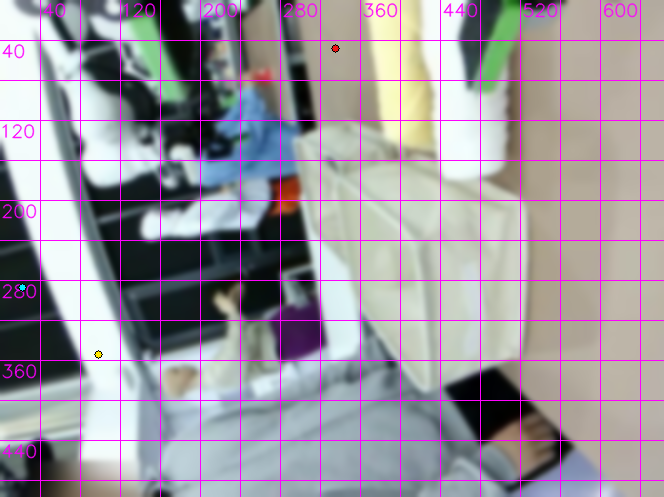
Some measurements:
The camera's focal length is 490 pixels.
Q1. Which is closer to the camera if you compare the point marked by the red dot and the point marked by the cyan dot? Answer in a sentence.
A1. The point marked by the red dot is in front.

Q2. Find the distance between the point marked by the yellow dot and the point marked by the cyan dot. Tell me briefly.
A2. About 86.2 cm, straight-line.

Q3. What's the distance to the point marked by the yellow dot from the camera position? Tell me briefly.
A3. Roughly 383.4 cm.

